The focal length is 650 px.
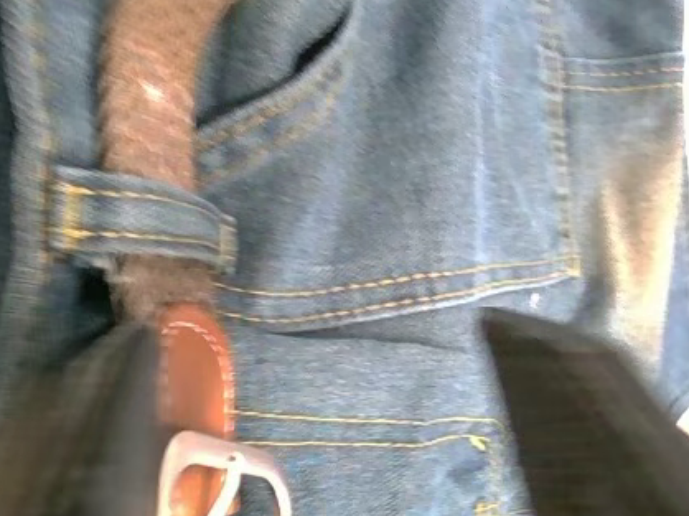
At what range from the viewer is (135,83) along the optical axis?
10.9 cm

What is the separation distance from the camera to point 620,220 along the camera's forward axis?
0.288m

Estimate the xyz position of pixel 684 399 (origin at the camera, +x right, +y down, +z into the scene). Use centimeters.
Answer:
(20.6, 8.7, 41.4)

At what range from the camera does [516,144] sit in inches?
10.08

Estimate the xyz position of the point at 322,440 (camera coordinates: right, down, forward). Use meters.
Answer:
(-0.005, 0.041, 0.145)

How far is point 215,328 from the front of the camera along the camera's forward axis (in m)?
0.112

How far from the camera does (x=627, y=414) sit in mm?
72

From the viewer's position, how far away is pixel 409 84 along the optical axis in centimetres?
18.3

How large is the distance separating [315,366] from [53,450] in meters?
0.087

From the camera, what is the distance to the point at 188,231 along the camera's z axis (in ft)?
0.363

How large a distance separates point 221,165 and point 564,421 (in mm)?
84

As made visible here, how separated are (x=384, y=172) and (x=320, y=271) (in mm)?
35

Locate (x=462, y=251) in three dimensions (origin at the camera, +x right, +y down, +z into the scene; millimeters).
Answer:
(33, -2, 188)

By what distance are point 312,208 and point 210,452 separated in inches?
2.75

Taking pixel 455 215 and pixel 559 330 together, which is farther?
pixel 455 215

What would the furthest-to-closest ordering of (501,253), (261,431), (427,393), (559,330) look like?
1. (501,253)
2. (427,393)
3. (261,431)
4. (559,330)

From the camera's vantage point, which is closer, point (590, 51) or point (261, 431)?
point (261, 431)

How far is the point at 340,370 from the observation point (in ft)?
0.498

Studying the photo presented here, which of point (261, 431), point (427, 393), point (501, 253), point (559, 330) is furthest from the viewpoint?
point (501, 253)

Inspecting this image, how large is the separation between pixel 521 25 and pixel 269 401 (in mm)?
199

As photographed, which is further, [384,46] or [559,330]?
[384,46]

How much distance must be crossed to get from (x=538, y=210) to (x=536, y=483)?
192 mm

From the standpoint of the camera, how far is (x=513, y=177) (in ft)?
0.818
